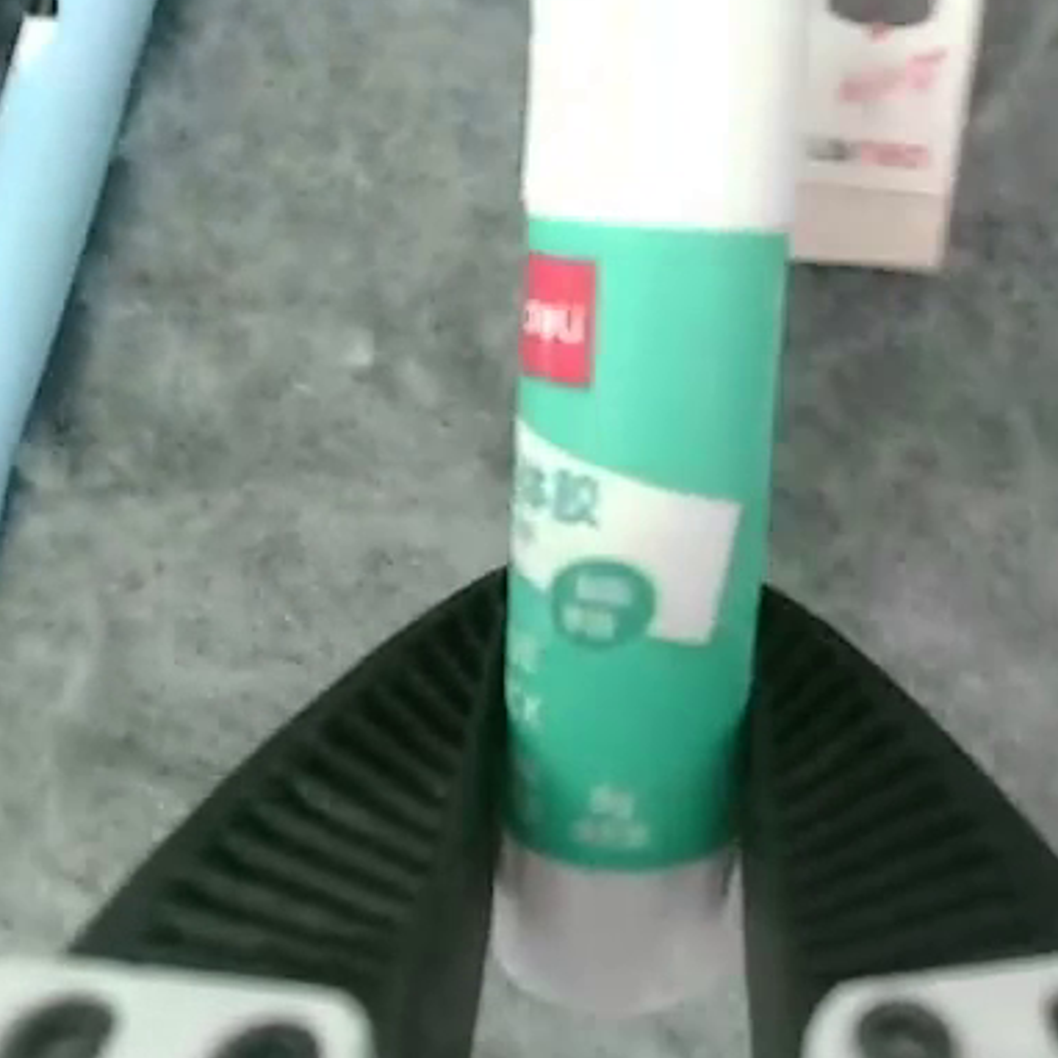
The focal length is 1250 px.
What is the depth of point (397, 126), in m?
0.137
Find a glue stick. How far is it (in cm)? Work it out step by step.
Location: (646, 375)
Opposite edges: (516, 442), (771, 456)
Size in the image = √((771 - 516)² + (456 - 442)²) = 255 px
Actual size ≈ 2.2 cm
Distance = focal length · actual size / size in the image = 1250 · 2.2 / 255 = 10.8 cm
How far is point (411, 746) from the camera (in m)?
0.099
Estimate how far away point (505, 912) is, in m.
0.113
